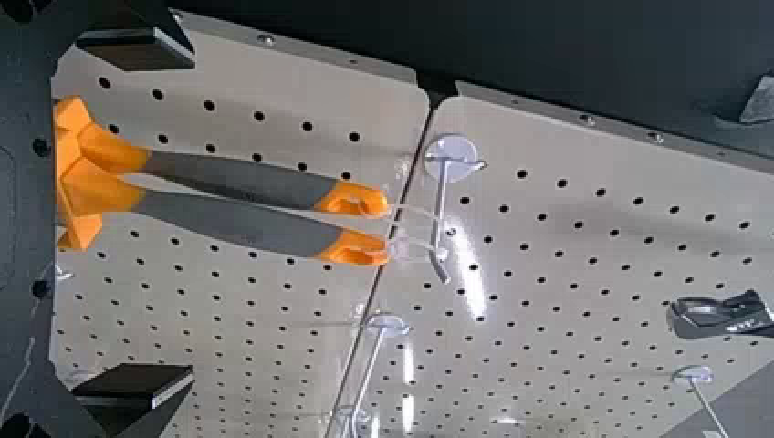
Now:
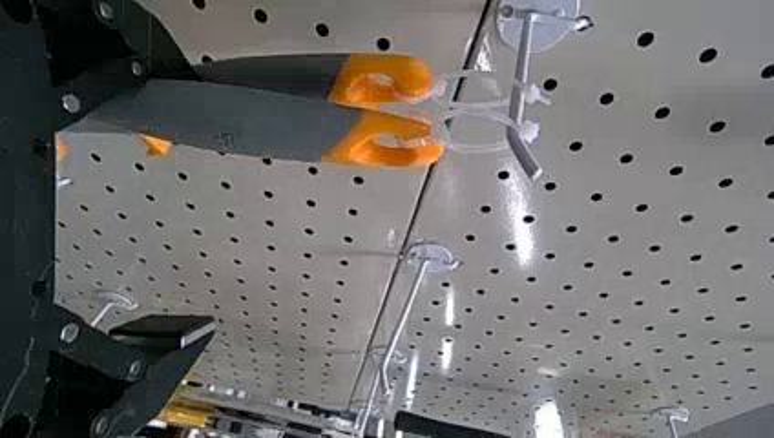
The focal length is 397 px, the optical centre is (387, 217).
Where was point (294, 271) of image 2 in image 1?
[270, 342]
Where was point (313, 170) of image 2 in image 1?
[290, 261]
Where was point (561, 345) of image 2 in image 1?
[500, 393]
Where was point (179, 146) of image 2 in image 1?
[178, 245]
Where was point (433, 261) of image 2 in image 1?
[389, 328]
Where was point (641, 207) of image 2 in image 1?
[541, 279]
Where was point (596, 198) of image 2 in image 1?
[507, 274]
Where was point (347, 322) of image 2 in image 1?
[315, 386]
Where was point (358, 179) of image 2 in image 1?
[327, 267]
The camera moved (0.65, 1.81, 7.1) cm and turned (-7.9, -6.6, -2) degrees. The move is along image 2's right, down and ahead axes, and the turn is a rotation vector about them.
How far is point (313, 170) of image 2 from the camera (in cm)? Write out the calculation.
Match in image 1: (290, 261)
Lens distortion: small
Without the rotation = (290, 261) rotated by (7.9, 6.6, 2) degrees = (337, 203)
Shift in y = 203 − 170 = 33 px
Pixels from centre = 203 − 217 = -14 px
Depth = (focal length × move down − pixels from centre × move ahead) ÷ shift = (397 × 1.81 − (-14) × 7.1) ÷ 33 = (718.57 − (-99.4)) ÷ 33 = 817.97 ÷ 33 = 24.8 cm
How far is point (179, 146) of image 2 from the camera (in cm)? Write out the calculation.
Match in image 1: (178, 245)
Lens distortion: small
Without the rotation = (178, 245) rotated by (7.9, 6.6, 2) degrees = (233, 184)
Shift in x = 233 − 179 = 54 px
Pixels from centre = 233 − 387 = -154 px
Depth = (focal length × move right − pixels from centre × move ahead) ÷ shift = (397 × 0.65 − (-154) × 7.1) ÷ 54 = (258.05 − (-1093.4)) ÷ 54 = 1351.45 ÷ 54 = 25.0 cm
